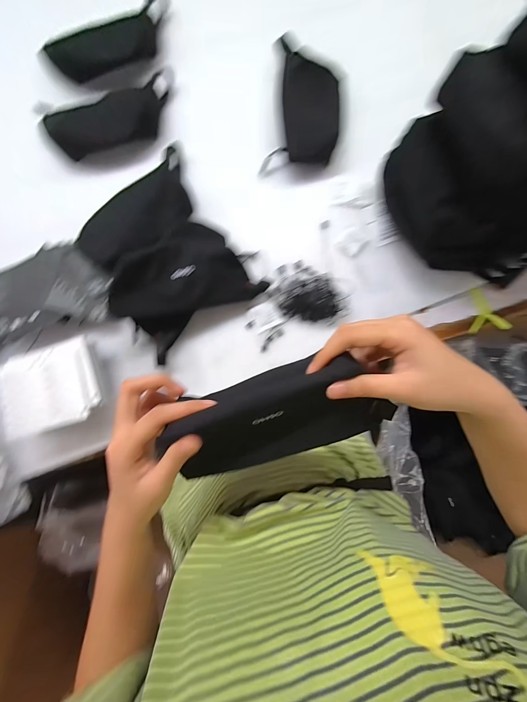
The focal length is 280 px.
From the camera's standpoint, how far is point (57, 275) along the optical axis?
1.317 ft

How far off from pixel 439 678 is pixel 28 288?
0.564 meters

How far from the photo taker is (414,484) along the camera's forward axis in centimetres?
57.4

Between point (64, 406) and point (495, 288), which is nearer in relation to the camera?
point (64, 406)

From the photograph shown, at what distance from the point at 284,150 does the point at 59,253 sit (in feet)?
1.234

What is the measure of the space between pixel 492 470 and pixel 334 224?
1.251ft

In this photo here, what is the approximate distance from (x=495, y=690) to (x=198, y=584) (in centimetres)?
21.7

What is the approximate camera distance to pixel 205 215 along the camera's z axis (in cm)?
43.6

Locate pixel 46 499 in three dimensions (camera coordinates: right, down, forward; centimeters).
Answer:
(-41.5, 28.4, 53.4)

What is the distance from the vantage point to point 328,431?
0.848 ft

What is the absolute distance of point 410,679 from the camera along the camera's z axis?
161 millimetres

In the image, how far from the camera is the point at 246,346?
42.4 cm

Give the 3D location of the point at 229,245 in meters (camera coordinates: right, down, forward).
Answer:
(-0.053, -0.164, 0.432)

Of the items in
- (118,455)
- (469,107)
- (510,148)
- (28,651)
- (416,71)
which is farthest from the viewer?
(28,651)

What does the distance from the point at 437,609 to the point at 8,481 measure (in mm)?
519

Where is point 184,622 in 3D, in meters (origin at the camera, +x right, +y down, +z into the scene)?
(-0.065, 0.226, 0.232)

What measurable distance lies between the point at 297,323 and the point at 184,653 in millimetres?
364

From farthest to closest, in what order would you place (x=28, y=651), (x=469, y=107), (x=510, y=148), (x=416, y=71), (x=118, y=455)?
(x=28, y=651)
(x=416, y=71)
(x=469, y=107)
(x=510, y=148)
(x=118, y=455)

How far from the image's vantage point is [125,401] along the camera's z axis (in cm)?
23.4

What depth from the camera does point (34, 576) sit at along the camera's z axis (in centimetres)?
97.2

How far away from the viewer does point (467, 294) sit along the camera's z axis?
43.1cm

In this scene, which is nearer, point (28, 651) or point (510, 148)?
point (510, 148)
